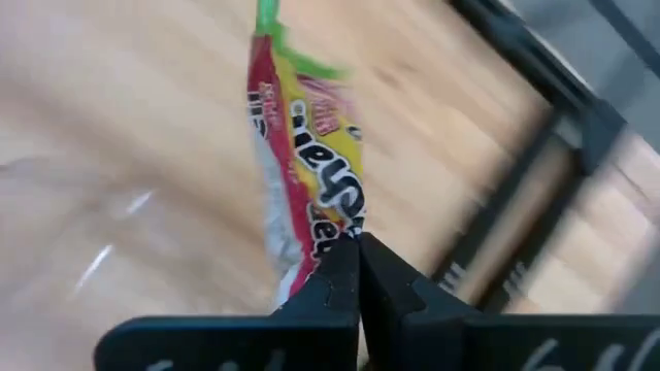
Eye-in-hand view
Input: I'm wondering how far the point at (300, 102) is from the point at (525, 161). Answer in inches. Roughly is fine. Tell me briefly.
Output: About 11 in.
Input: Which object has the greater depth, the point at (515, 181) or the point at (300, 102)? Tell me briefly.
Output: Probably the point at (515, 181).
Input: Distance from the point at (515, 181) to the point at (113, 165)? Answer in inches. Roughly is fine. Answer in a sentence.
Output: That's roughly 14 in.
Input: What is the Euclidean distance between the point at (408, 134) and the point at (393, 267)? Answer in inches. Roughly is fine. Tell me briefly.
Output: About 9 in.
Input: Let me know the depth of the point at (525, 161). Answer in inches. Roughly is fine. Answer in a sentence.
Output: I'd say 13 in.
Input: Less than 10 in from the camera: is that where the point at (655, 237) is? Yes or no?
Output: no
